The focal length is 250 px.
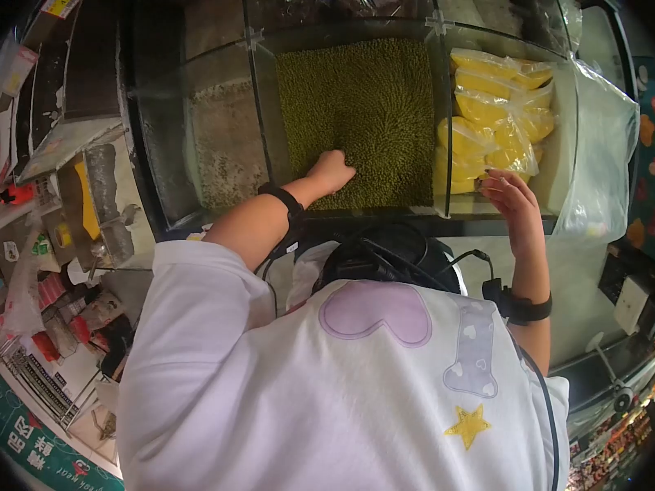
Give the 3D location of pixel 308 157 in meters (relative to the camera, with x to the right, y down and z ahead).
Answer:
(-0.036, -0.171, 0.469)

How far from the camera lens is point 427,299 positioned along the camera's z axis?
0.18m

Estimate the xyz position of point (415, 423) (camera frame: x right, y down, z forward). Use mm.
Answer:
(52, 104, 113)

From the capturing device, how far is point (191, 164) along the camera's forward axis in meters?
0.56

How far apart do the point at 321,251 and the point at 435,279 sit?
235mm

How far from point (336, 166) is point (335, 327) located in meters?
0.31

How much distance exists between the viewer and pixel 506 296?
0.894ft

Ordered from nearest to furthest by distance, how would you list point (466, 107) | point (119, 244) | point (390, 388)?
point (390, 388) < point (466, 107) < point (119, 244)

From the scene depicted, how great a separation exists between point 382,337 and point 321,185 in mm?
292

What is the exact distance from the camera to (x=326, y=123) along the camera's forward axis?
1.414 feet

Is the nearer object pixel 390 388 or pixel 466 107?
pixel 390 388

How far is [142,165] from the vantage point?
0.40 m

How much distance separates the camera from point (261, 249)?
11.91 inches

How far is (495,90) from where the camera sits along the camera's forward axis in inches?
12.37

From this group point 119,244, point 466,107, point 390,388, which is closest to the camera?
point 390,388

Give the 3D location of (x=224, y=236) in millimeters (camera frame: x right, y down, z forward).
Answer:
(-115, -10, 265)

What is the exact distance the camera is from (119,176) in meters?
0.56

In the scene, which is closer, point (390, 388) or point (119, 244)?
point (390, 388)

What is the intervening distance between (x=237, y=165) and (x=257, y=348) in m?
0.53

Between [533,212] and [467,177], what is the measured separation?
235 mm

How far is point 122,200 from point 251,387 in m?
0.77

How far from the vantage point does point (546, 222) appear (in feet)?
1.17
